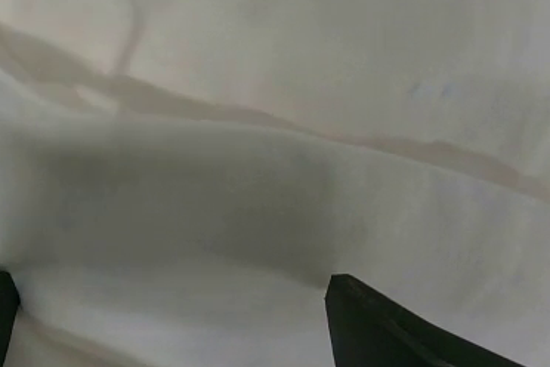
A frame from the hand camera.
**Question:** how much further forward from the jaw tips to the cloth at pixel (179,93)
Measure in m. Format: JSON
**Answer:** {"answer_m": 0.029}

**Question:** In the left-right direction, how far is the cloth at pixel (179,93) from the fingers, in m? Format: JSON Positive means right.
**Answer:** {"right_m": 0.003}

